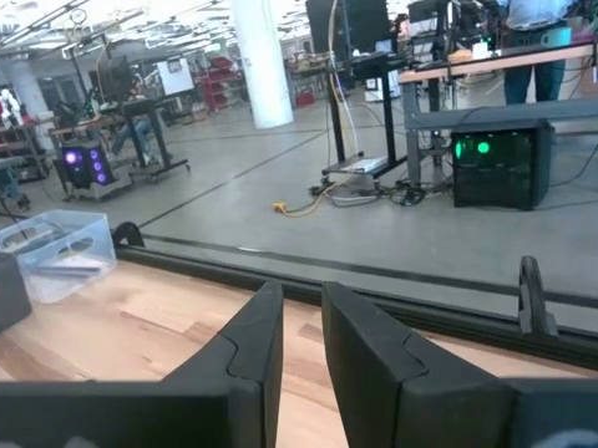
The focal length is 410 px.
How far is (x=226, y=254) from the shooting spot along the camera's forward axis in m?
2.48

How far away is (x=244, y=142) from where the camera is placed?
4937mm

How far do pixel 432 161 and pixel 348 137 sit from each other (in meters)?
0.94

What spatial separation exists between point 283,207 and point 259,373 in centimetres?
298.2

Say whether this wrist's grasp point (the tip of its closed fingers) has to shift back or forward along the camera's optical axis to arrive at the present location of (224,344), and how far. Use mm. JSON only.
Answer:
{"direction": "back", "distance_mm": 40}

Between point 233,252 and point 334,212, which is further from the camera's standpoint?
point 334,212

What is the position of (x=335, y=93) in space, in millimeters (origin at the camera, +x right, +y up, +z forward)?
(281, 1024, 3214)

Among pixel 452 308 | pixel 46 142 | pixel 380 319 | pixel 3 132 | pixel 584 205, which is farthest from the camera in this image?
pixel 46 142

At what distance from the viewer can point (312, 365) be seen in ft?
1.16

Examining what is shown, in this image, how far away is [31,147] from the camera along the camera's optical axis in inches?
158.99

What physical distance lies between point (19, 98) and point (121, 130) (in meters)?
1.24

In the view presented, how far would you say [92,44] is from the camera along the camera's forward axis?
14.320 ft

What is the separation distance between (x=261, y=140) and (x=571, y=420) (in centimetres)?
504.1

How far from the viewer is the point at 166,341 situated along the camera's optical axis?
41.9 centimetres

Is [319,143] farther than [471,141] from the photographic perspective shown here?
Yes

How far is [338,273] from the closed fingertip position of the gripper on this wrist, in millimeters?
2043

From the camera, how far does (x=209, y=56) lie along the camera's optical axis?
16.235 feet

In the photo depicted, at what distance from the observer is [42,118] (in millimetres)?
4118

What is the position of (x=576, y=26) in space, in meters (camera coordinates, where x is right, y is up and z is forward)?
(1.513, 1.084, 2.345)

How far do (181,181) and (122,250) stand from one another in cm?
355.0

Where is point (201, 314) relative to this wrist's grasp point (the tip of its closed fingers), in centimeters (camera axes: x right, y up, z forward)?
(-11.4, -8.5, 34.7)

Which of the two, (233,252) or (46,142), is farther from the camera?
(46,142)

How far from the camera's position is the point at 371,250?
2318mm

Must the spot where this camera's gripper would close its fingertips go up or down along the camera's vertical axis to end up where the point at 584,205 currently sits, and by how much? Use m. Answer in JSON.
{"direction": "up", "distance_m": 0.121}

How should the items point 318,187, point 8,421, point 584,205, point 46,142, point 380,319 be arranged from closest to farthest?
point 8,421 < point 380,319 < point 584,205 < point 318,187 < point 46,142

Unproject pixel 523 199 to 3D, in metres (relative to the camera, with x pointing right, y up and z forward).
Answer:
(1.334, 0.145, 2.525)

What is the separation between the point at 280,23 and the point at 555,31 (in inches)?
126.94
